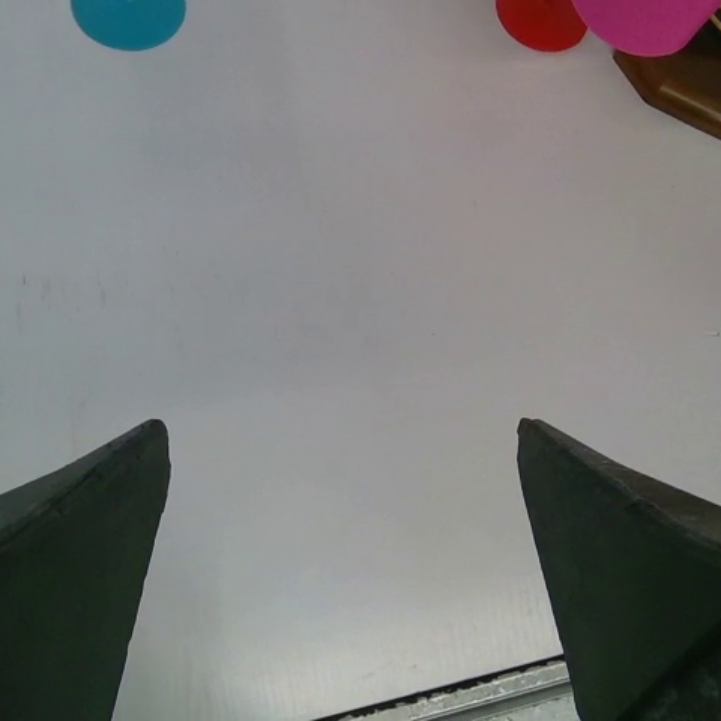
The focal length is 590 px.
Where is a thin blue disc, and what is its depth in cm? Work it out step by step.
Position in the image: (117, 23)
Endpoints: (78, 25), (181, 25)
Apparent size = 181 - 78 = 103 px
Actual size ≈ 6.7 cm
Distance from the camera = focal length * actual size / apparent size = 590 * 6.7 / 103 = 38.4 cm
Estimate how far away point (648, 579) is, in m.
0.085
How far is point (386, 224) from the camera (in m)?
0.389
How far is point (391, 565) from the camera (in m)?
0.345
